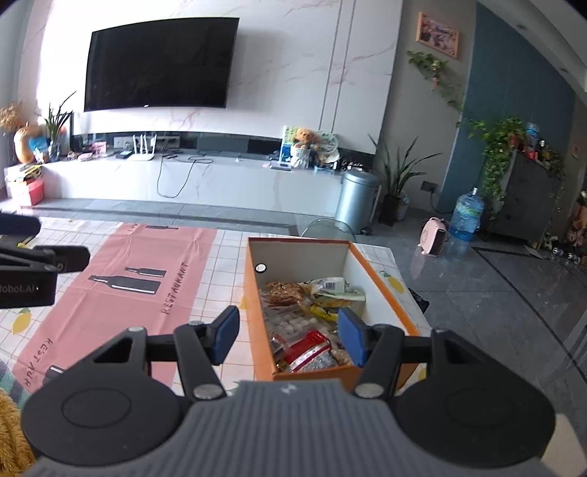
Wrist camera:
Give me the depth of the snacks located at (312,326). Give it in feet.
It's about 1.6 feet away.

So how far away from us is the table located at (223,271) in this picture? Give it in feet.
It's 2.0 feet away.

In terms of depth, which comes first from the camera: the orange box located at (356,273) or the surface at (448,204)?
It's the orange box located at (356,273).

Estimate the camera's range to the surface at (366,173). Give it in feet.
Roughly 6.0 feet.

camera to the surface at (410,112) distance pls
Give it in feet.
Estimated at 6.4 feet.

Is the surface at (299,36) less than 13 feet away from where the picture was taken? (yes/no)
yes

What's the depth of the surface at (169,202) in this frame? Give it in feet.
Around 6.1 feet.

